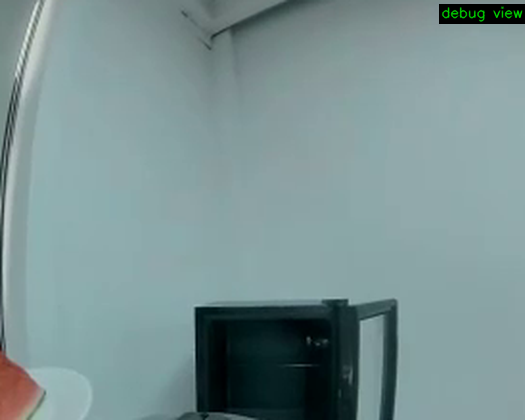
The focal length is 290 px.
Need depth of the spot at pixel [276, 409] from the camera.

Depth: 82.9 cm.

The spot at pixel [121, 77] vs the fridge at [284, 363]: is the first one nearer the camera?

No.

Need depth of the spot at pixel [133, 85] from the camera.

The camera is 112.3 cm from the spot at pixel [133, 85].

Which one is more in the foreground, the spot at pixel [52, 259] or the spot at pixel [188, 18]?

It looks like the spot at pixel [52, 259] is nearer.

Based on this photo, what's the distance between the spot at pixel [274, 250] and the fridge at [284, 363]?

Estimated: 57.7 cm.

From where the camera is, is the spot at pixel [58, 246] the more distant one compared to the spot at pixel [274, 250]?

No.

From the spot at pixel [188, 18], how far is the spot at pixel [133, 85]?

My estimate is 76.0 cm.

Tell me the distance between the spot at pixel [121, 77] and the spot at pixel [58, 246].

That's roughly 73.8 cm.

